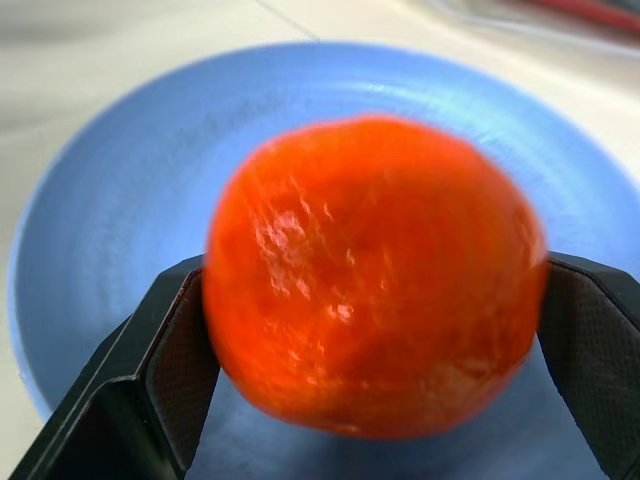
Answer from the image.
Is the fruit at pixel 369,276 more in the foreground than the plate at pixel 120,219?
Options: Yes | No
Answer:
Yes
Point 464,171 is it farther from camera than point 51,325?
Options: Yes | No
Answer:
No
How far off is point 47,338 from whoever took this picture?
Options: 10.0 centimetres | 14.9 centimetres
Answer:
10.0 centimetres
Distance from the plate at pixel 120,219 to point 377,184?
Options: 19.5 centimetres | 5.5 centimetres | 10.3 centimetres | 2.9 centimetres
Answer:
10.3 centimetres
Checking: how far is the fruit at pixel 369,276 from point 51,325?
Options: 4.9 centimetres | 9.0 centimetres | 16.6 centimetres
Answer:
9.0 centimetres
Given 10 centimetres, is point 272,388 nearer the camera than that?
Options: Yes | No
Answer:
Yes
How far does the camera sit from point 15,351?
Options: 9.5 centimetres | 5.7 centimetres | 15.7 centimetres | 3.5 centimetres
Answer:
9.5 centimetres
